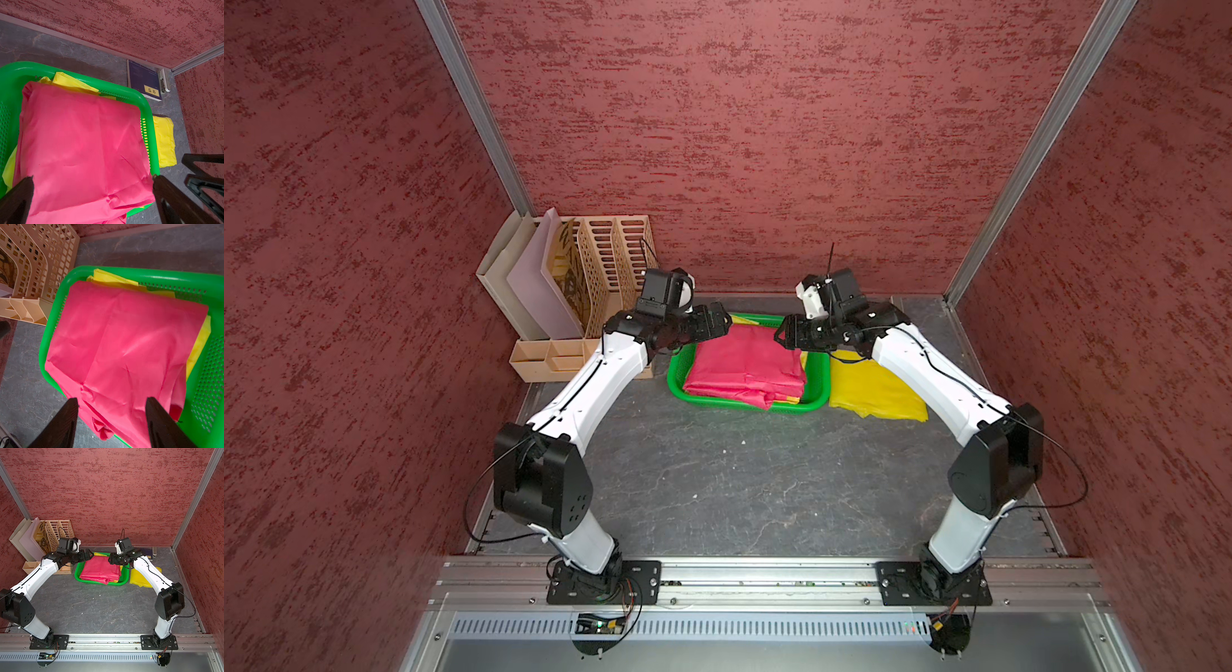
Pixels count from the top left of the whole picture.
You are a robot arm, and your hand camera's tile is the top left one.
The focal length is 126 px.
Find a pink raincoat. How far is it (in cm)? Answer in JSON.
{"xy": [80, 135], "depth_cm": 21.9}
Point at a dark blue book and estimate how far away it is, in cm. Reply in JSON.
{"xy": [144, 79], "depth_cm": 52.1}
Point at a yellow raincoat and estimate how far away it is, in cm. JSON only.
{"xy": [71, 81], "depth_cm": 25.4}
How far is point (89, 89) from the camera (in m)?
0.278
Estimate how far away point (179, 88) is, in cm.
72.1
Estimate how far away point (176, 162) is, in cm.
52.2
